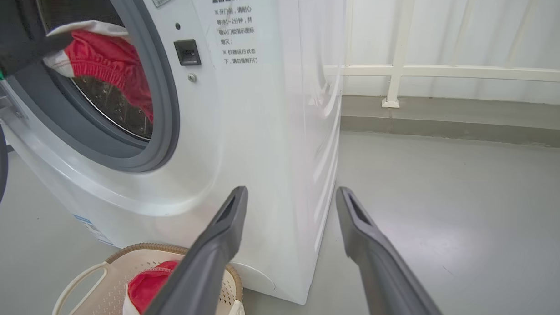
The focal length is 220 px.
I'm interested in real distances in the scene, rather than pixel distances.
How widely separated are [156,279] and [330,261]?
0.345 m

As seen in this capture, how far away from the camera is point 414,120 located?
874 mm

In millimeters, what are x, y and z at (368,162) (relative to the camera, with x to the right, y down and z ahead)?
(317, 19, 796)

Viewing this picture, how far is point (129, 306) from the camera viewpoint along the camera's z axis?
339 mm

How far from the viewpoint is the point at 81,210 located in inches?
19.44

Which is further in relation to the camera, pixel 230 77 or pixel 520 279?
pixel 520 279

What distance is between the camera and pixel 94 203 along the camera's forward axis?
1.424 feet

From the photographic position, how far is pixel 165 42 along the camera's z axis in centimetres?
19.7

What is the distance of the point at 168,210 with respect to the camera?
1.181ft

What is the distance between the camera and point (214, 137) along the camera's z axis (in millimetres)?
244

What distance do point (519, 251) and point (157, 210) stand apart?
75.6 cm

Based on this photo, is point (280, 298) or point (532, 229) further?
point (532, 229)

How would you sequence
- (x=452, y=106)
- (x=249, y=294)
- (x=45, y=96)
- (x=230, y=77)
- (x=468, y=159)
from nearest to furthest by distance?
1. (x=230, y=77)
2. (x=45, y=96)
3. (x=249, y=294)
4. (x=468, y=159)
5. (x=452, y=106)

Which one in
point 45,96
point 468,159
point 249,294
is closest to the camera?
point 45,96

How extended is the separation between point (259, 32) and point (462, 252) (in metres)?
0.618

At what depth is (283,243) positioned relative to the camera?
0.961 ft

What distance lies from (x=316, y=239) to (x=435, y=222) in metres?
0.344

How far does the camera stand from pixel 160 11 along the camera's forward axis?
182 mm

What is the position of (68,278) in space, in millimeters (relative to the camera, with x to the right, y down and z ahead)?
(-526, 302, 540)

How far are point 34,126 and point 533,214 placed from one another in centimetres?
111.4

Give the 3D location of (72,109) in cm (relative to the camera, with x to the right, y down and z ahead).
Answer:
(-36.0, -8.4, 37.9)

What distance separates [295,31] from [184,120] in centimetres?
15.0

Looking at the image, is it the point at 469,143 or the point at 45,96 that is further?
the point at 469,143
